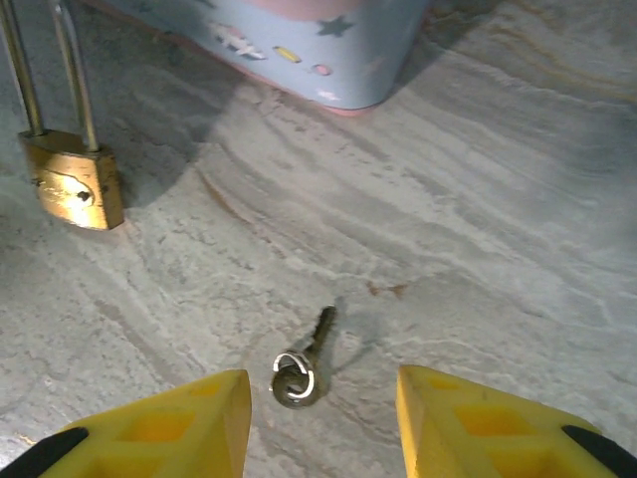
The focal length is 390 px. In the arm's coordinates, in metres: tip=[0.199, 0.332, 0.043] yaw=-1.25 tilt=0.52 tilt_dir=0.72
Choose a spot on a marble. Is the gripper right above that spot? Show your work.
Marble: pixel (463, 213)
Where the gripper would land: (343, 356)
Error right in the picture ≈ 0.036 m
Error up in the picture ≈ 0.043 m
Picture right, in the arm's axes = (cos(yaw), sin(yaw)) = (cos(-1.25), sin(-1.25)) = (0.315, -0.949)
Picture up, in the arm's axes = (-sin(yaw), cos(yaw)) = (0.949, 0.315)
Move = error right * picture right + error up * picture up = 0.036 * (0.315, -0.949) + 0.043 * (0.949, 0.315) = (0.052, -0.021) m
New position = tip + move = (0.199, 0.332) + (0.052, -0.021) = (0.251, 0.311) m
Length of the move = sqrt(0.052^2 + (-0.021)^2) = 0.056 m
Lined up (within 0.02 m)? 0.056 >= 0.02, so no
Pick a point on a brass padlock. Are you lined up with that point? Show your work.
Brass padlock: pixel (74, 169)
Where the gripper would land: (343, 356)
Error right in the picture ≈ -0.076 m
Error up in the picture ≈ 0.058 m
Picture right, in the arm's axes = (cos(yaw), sin(yaw)) = (cos(-1.25), sin(-1.25)) = (0.315, -0.949)
Picture up, in the arm's axes = (-sin(yaw), cos(yaw)) = (0.949, 0.315)
Move = error right * picture right + error up * picture up = -0.076 * (0.315, -0.949) + 0.058 * (0.949, 0.315) = (0.031, 0.090) m
New position = tip + move = (0.199, 0.332) + (0.031, 0.090) = (0.230, 0.422) m
Length of the move = sqrt(0.031^2 + 0.090^2) = 0.095 m
Lined up (within 0.02 m)? 0.095 >= 0.02, so no
